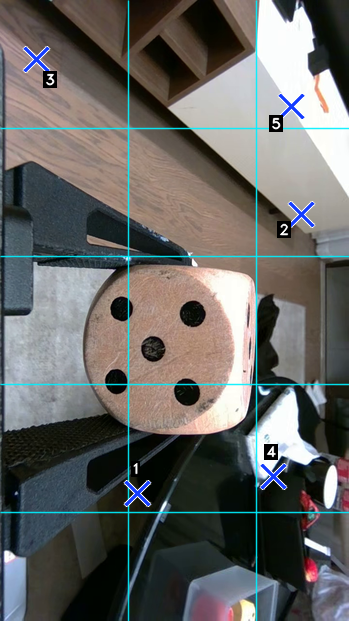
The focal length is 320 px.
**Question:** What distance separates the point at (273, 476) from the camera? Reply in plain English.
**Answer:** Looks like 68.7 cm.

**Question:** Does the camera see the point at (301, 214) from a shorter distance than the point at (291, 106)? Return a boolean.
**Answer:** false

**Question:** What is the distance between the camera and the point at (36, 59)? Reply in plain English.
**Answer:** Looks like 77.5 cm.

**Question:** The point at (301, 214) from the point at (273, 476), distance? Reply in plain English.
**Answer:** approx 125.7 cm

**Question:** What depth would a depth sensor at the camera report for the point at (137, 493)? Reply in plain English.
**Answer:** About 93.9 cm.

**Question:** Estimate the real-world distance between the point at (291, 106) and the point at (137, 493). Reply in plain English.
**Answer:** Just about 120.3 cm.

